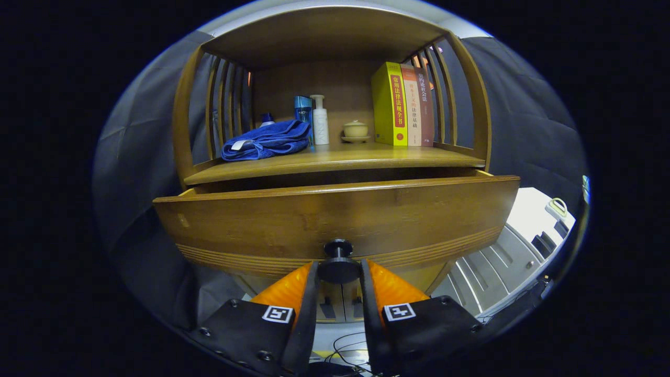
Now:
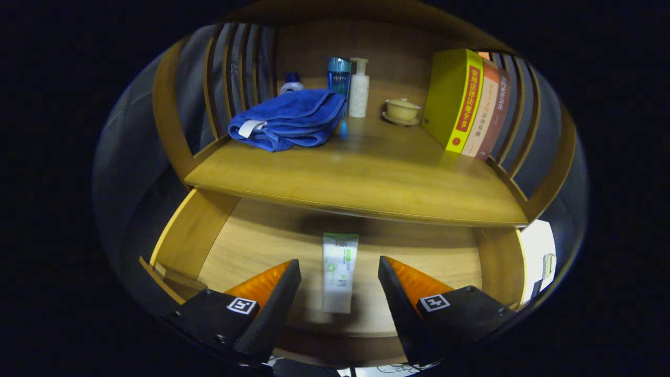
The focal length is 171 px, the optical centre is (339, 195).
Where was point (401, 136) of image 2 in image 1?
[359, 147]
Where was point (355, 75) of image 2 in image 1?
[316, 109]
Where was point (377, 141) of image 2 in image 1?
[337, 148]
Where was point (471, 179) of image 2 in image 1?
[420, 153]
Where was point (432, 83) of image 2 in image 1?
[374, 103]
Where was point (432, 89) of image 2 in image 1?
[375, 108]
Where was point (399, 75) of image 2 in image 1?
[350, 103]
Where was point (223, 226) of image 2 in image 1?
hidden
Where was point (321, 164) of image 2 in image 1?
[295, 158]
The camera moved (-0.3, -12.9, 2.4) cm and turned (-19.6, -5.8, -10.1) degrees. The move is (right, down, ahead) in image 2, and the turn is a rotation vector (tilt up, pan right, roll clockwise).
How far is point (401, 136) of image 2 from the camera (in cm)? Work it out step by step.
In image 1: (359, 147)
Lens distortion: too large to triangulate
Estimated depth ≈ 33.0 cm
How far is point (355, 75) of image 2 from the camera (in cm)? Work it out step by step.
In image 1: (316, 109)
Lens distortion: too large to triangulate
Estimated depth ≈ 35.7 cm
